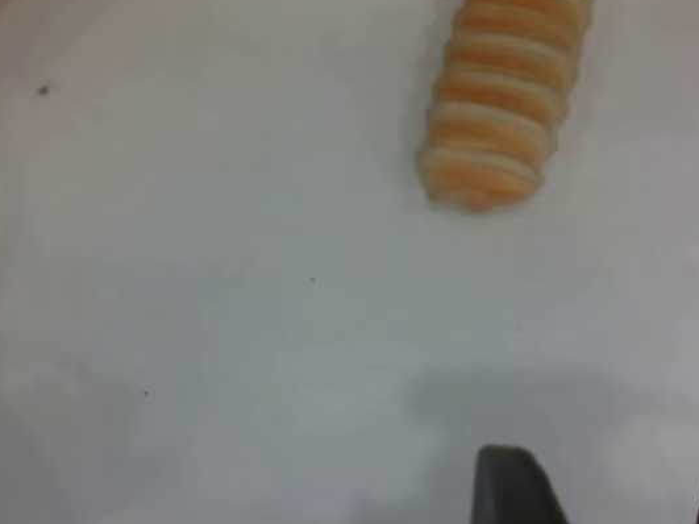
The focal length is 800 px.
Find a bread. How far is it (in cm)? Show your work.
Location: (499, 102)
Edges: (441, 72), (569, 107)
Size in the image = sqrt((569 - 441)**2 + (107 - 72)**2) = 133 px
True size ~ 6.3 cm
Depth = focal length * true size / size in the image = 800 * 6.3 / 133 = 37.9 cm
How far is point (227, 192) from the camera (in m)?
0.424
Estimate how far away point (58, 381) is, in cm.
42.1
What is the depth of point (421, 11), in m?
0.425
